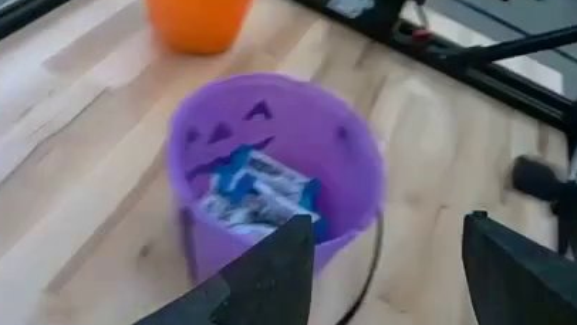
farther from camera: point (525,199) than point (91,311)? Reply YES or NO.
YES
Estimate the camera's range to point (402,98). I need it in inches.
I'd estimate 26.1 in.
Guess how far point (188,307) is from the lens. I need it in inches.
Point (188,307) sits about 2.6 in away.
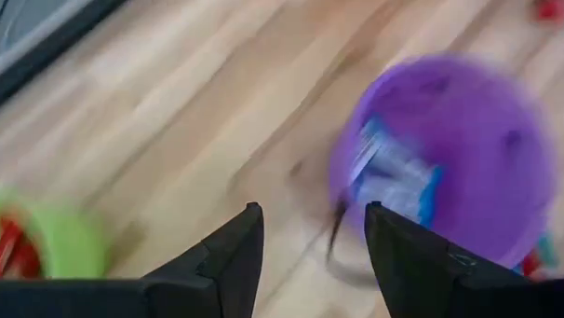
Estimate the camera's range to point (227,50). I need it in inches.
I'd estimate 14.2 in.
Guess how far point (177,172) is from the lens. I need it in inches.
Point (177,172) sits about 13.3 in away.
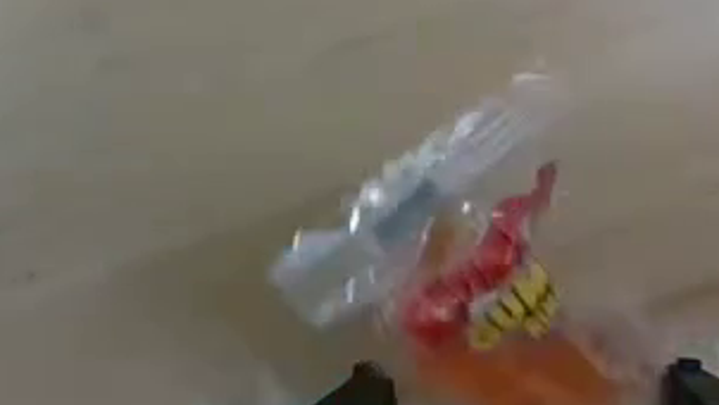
Estimate the camera's range to point (67,270). I need it in inches.
I'd estimate 4.6 in.
Guess how far point (324,377) is from the lens. I need it in inches.
Point (324,377) sits about 4.5 in away.
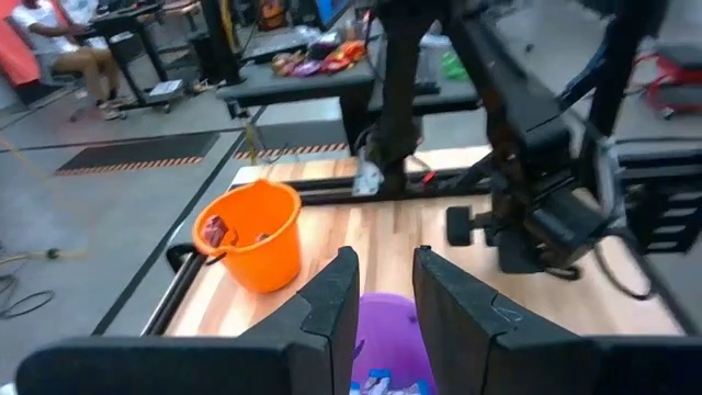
Estimate the camera's range to point (524,210). I need it in inches.
I'd estimate 15.9 in.
Guess how far point (561,233) is from the lens. I need it in inches.
Point (561,233) sits about 14.3 in away.
